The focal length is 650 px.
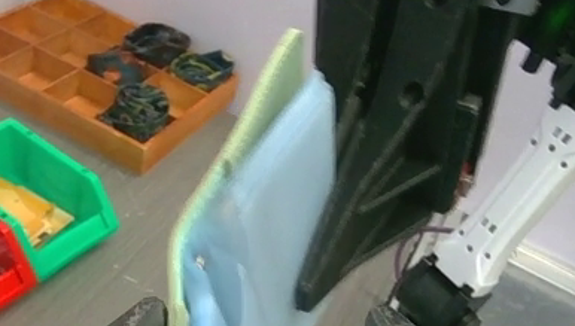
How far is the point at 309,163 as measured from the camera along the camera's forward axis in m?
0.191

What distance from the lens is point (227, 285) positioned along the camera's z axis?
15.4cm

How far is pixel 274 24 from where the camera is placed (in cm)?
97.6

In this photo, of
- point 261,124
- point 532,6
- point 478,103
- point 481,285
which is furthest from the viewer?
point 481,285

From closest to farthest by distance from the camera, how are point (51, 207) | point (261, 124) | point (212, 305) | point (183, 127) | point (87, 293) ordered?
point (212, 305), point (261, 124), point (87, 293), point (51, 207), point (183, 127)

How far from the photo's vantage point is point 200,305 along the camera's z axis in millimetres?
142

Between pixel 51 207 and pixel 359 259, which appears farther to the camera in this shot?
pixel 51 207

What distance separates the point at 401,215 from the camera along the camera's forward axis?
0.848 feet

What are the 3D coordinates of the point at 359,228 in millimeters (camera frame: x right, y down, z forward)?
(26, 24, 230)

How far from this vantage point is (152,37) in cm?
102.2

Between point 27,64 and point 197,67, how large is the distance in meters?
0.249

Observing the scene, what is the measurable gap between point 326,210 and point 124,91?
0.714 meters

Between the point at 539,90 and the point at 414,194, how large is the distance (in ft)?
2.175

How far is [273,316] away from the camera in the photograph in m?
0.196

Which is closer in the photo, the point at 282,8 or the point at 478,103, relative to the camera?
the point at 478,103

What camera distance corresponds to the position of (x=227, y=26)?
1012mm

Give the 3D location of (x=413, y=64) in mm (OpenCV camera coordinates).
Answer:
(42, -32, 219)

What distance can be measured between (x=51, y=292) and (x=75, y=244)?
5.7 cm

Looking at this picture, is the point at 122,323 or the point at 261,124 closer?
the point at 122,323

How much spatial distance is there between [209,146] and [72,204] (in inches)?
9.96

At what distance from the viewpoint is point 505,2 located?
225mm

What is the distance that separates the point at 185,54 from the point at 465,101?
0.820 metres

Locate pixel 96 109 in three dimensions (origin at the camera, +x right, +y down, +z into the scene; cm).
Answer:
(-27.6, -7.6, 93.3)
